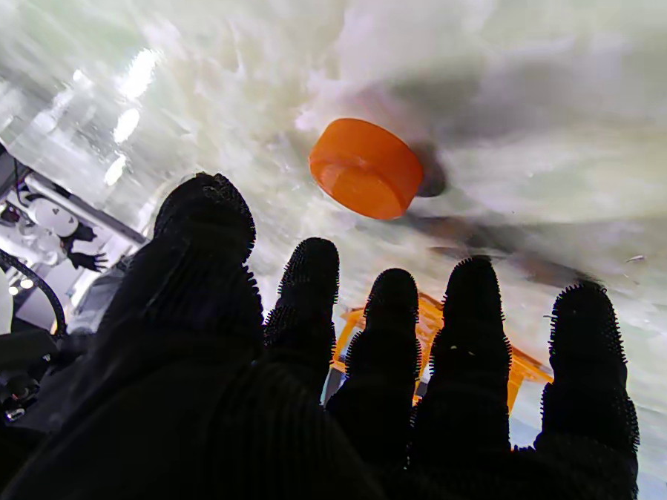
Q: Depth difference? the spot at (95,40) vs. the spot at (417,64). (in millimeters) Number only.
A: 74
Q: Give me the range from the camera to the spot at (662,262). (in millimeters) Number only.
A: 102
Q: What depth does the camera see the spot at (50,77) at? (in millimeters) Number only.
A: 230
